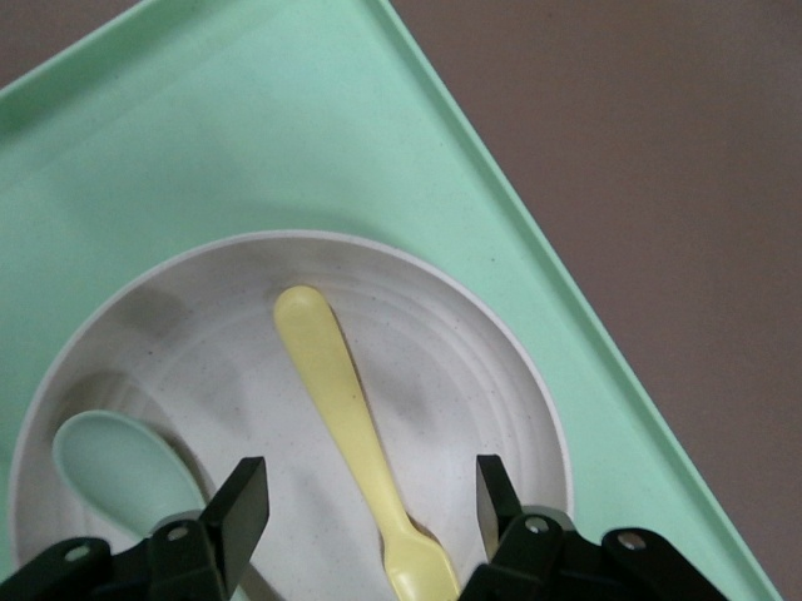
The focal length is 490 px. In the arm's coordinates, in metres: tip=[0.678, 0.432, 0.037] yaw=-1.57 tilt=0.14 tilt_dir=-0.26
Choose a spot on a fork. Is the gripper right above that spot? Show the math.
Fork: at (357, 432)
Where the gripper would land: (373, 456)
Offset right in the picture ≈ -0.006 m
Offset up in the picture ≈ 0.010 m
Picture right, in the arm's axes = (cos(yaw), sin(yaw)) = (cos(-1.57), sin(-1.57)) = (0.001, -1.000)
Picture up, in the arm's axes = (-sin(yaw), cos(yaw)) = (1.000, 0.001)
Move = offset right * picture right + offset up * picture up = -0.006 * (0.001, -1.000) + 0.010 * (1.000, 0.001) = (0.010, 0.006) m
Target = tip + move = (0.678, 0.432) + (0.010, 0.006) = (0.688, 0.438) m
Distance to move = sqrt(0.010^2 + 0.006^2) = 0.012 m
Lined up (within 0.02 m)? 0.012 < 0.02, so yes
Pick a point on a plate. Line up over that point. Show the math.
Plate: at (501, 377)
Where the gripper would land: (373, 456)
Offset right in the picture ≈ 0.051 m
Offset up in the picture ≈ 0.030 m
Picture right, in the arm's axes = (cos(yaw), sin(yaw)) = (cos(-1.57), sin(-1.57)) = (0.001, -1.000)
Picture up, in the arm's axes = (-sin(yaw), cos(yaw)) = (1.000, 0.001)
Move = offset right * picture right + offset up * picture up = 0.051 * (0.001, -1.000) + 0.030 * (1.000, 0.001) = (0.030, -0.051) m
Target = tip + move = (0.678, 0.432) + (0.030, -0.051) = (0.708, 0.381) m
Distance to move = sqrt(0.030^2 + (-0.051)^2) = 0.059 m
Lined up before moving (within 0.02 m)? 0.059 >= 0.02, so no
